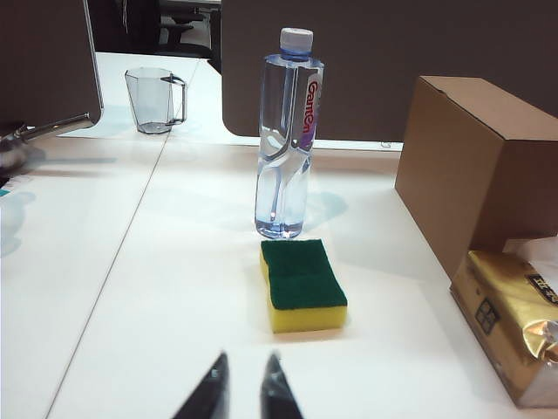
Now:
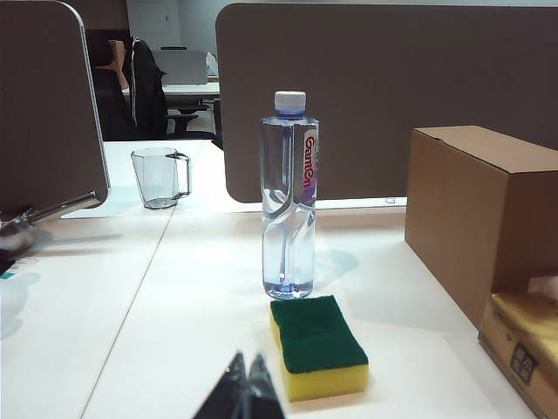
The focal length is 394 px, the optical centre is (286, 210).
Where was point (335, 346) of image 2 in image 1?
[318, 287]
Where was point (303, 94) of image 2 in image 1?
[311, 34]
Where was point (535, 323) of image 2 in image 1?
[504, 282]
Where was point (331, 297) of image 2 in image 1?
[319, 241]
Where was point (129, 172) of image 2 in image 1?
[122, 90]
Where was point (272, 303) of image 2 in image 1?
[263, 242]
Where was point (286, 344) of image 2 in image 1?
[273, 282]
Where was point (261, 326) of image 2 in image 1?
[251, 263]
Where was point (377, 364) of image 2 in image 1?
[355, 305]
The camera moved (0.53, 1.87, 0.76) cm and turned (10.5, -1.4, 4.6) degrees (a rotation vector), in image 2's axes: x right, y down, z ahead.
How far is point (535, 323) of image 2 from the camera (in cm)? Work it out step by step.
In image 1: (504, 282)
Lens distortion: small
Corrected for the turn = (504, 282) rotated by (-10.5, 1.4, -4.6) degrees = (536, 342)
Shift in y = 342 - 323 = 19 px
Pixels from centre = 342 - 210 = 132 px
Depth = (focal length * move down - pixels from centre * move ahead) / shift = (394 * 1.87 - 132 * 0.76) / 19 = (736.78 - 100.32) / 19 = 636.46 / 19 = 33.5 cm
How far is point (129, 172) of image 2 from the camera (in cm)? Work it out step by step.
In image 1: (122, 90)
Lens distortion: small
Corrected for the turn = (122, 90) rotated by (-10.5, 1.4, -4.6) degrees = (133, 179)
Shift in y = 179 - 172 = 7 px, too small to triangulate
Depth ~ 100.6 cm
